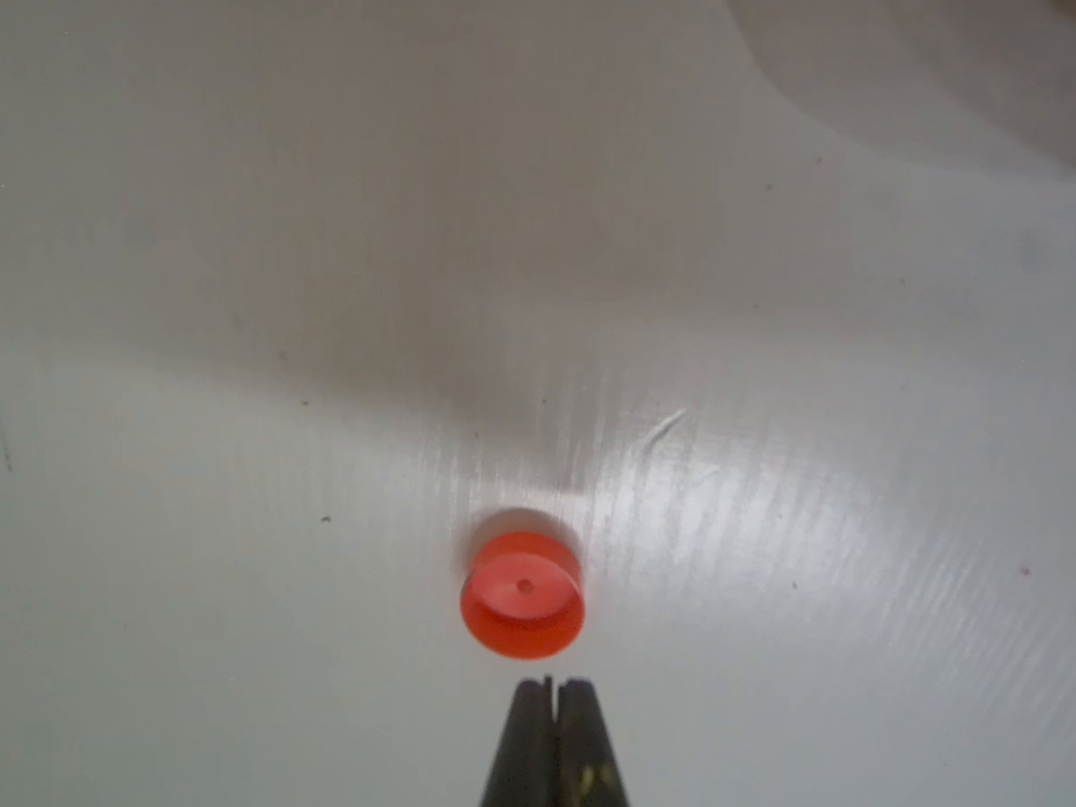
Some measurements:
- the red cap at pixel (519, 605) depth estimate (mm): 130
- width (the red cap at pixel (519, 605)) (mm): 26
